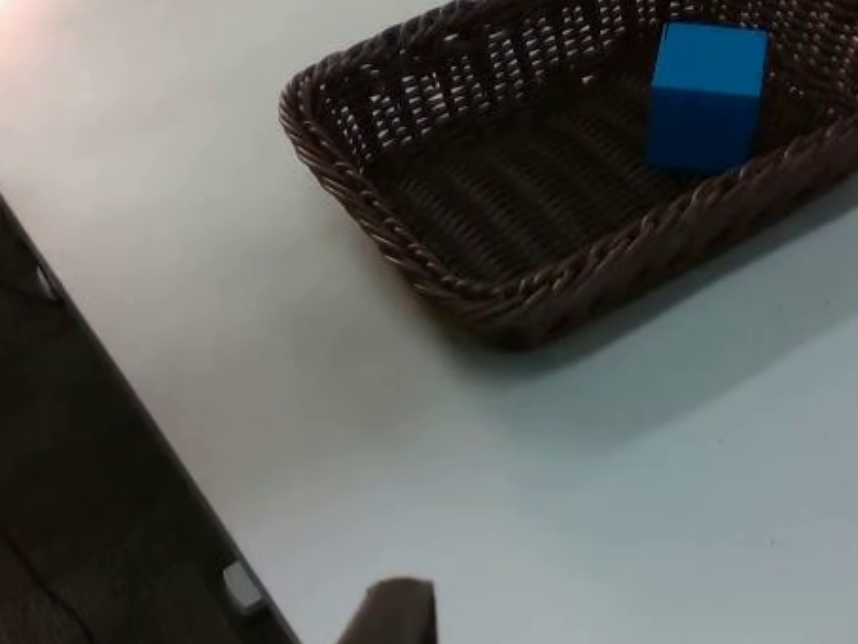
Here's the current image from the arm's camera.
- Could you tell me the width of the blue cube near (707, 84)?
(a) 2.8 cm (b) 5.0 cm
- b
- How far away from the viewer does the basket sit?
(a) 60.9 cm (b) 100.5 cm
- a
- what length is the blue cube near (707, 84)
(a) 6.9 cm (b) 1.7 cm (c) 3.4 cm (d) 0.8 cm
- a
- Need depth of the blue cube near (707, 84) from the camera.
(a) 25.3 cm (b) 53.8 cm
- b
